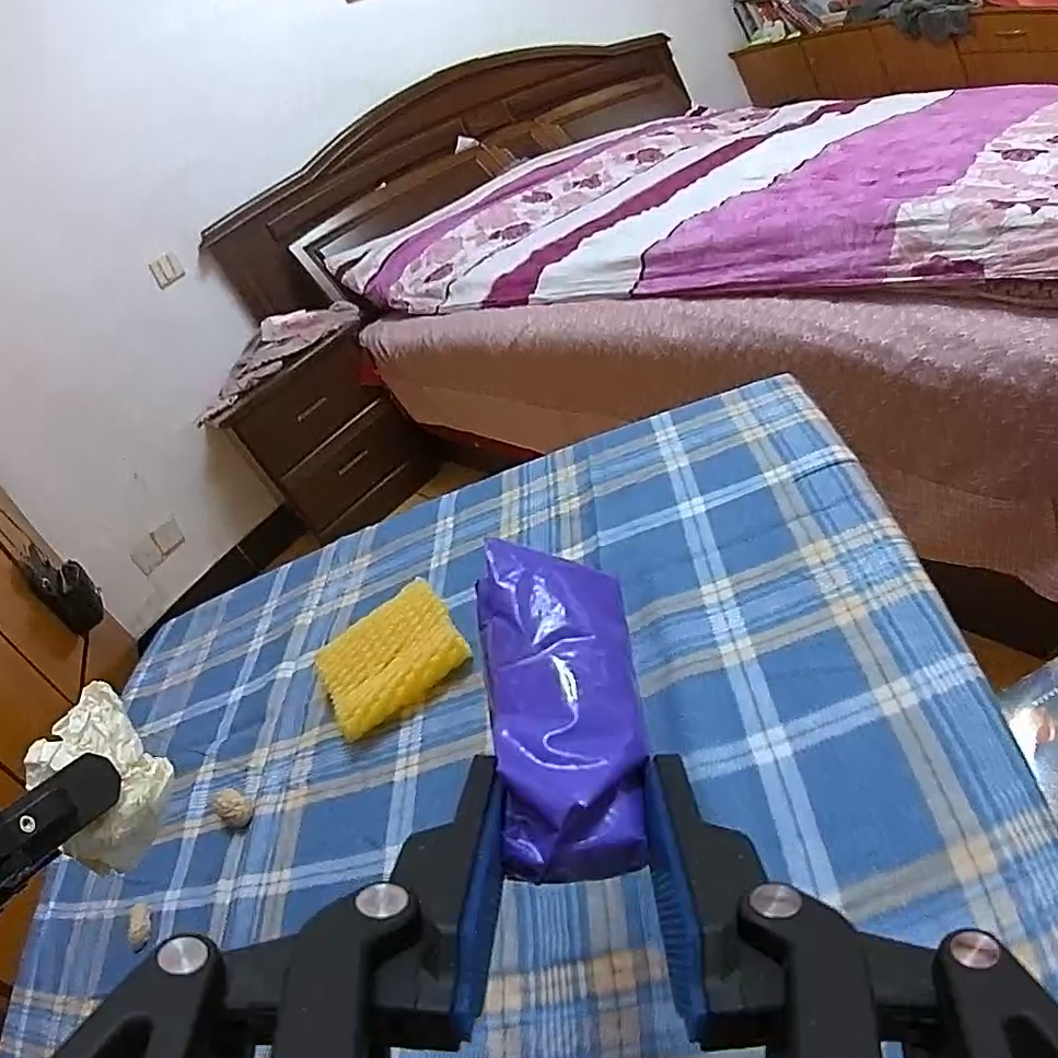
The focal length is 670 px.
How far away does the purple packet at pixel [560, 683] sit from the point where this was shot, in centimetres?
13
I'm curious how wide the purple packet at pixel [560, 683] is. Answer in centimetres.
3
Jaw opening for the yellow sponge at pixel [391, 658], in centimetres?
7
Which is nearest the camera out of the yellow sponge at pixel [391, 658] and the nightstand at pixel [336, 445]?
yellow sponge
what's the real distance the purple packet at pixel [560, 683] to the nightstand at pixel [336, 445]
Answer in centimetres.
173
